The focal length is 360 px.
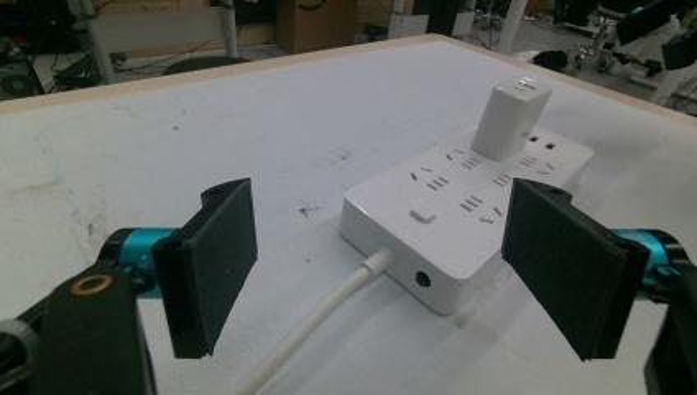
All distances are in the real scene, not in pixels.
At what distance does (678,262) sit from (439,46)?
2.006 ft

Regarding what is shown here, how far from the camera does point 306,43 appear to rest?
2.499m

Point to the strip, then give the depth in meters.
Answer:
[461, 223], 0.203 meters

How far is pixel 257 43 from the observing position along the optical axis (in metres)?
2.552

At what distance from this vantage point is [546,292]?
88 mm

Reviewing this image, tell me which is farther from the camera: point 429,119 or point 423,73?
point 423,73

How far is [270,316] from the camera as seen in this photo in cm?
17.7

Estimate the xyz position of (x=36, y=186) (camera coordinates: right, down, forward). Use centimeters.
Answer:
(-20.6, -0.7, 23.4)

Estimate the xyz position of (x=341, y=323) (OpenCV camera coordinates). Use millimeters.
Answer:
(-4, 63, 178)

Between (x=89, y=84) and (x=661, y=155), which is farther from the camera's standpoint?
(x=89, y=84)

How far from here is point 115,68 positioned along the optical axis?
6.331ft

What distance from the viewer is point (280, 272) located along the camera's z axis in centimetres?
20.0

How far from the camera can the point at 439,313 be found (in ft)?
0.613

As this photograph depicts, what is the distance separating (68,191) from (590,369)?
1.053ft

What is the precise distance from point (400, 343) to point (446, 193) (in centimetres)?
9.6

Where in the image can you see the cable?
(314,313)

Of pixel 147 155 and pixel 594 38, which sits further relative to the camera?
pixel 594 38

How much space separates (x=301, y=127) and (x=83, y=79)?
1877 mm

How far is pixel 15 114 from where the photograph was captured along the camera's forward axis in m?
0.301
